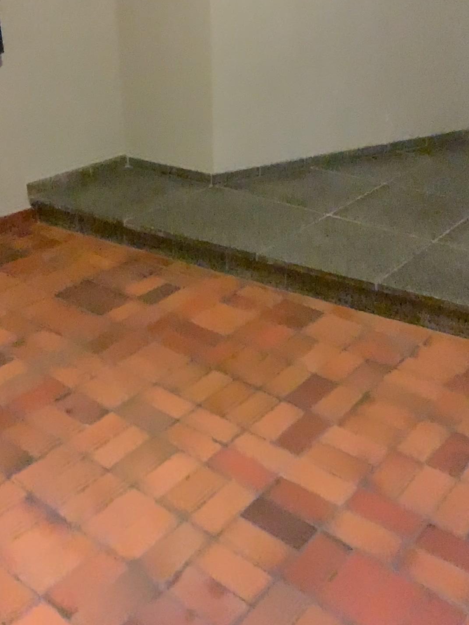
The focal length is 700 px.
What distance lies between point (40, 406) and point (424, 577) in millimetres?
1312

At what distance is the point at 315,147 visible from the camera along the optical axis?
13.4 feet

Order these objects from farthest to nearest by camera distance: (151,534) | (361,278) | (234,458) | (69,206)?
(69,206) → (361,278) → (234,458) → (151,534)

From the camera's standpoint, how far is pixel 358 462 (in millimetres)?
2095

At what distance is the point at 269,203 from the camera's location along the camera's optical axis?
141 inches

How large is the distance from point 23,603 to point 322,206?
96.0 inches

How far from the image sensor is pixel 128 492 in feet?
6.50

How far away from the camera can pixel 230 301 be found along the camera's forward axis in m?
2.95

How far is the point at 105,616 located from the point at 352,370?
125 centimetres

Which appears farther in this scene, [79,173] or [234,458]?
[79,173]

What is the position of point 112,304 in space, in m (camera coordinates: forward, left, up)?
(2.93, 0.52, 0.03)

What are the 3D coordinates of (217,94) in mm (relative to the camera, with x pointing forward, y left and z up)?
(3638, 89, 1139)

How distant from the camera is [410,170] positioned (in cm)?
401

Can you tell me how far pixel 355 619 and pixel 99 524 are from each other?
0.70 metres

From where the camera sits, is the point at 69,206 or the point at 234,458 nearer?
the point at 234,458

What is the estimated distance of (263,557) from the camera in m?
1.78

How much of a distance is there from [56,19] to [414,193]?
2033 millimetres

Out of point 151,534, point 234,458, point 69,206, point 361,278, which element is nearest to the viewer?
point 151,534

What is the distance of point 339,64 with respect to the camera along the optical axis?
3.91 m

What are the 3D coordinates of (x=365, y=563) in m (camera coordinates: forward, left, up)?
(1.76, -0.33, -0.63)

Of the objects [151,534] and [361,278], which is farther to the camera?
[361,278]

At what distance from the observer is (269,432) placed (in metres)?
2.23

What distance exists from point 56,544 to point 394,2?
342cm
